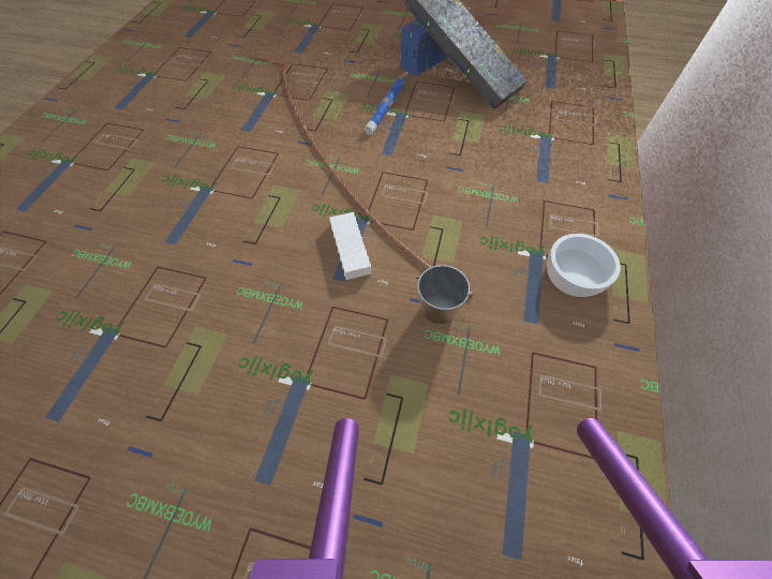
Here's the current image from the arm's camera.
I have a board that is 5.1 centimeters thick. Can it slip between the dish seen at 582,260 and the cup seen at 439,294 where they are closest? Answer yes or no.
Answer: Yes
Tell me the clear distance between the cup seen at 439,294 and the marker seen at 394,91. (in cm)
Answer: 25.5
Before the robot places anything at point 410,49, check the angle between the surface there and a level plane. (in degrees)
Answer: 90
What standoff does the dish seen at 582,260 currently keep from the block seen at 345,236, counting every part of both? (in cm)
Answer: 18.3
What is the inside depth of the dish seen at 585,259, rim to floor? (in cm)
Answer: 1.9
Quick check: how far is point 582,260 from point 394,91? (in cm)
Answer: 35.3
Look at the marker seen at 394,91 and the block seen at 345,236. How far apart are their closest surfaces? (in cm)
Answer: 14.9
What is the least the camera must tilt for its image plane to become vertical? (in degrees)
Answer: 59
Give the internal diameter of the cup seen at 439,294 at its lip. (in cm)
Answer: 4.5
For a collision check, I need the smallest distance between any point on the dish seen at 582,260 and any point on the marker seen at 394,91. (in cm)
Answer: 28.0
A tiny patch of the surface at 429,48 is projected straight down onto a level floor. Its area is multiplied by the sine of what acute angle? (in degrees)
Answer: 0
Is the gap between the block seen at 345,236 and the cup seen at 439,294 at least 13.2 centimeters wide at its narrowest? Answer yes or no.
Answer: No
